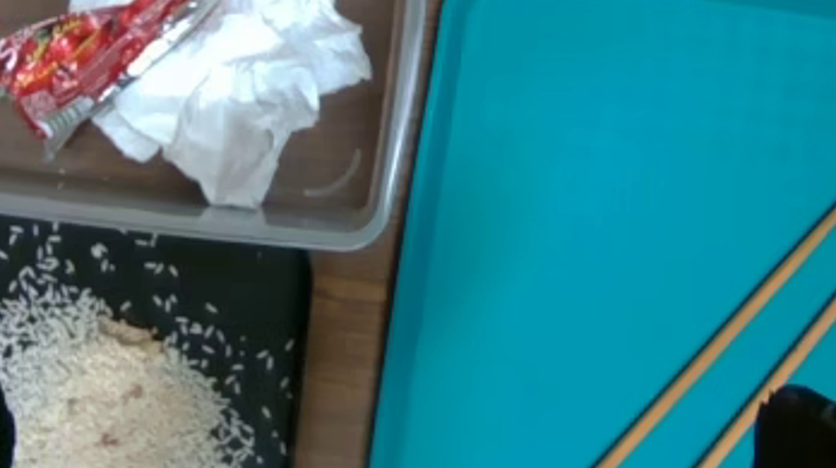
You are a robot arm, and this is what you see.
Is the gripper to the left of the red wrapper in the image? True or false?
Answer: false
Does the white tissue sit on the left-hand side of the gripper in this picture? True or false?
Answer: true
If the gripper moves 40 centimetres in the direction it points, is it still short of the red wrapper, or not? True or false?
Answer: false
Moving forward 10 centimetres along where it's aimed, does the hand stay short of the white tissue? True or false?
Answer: true
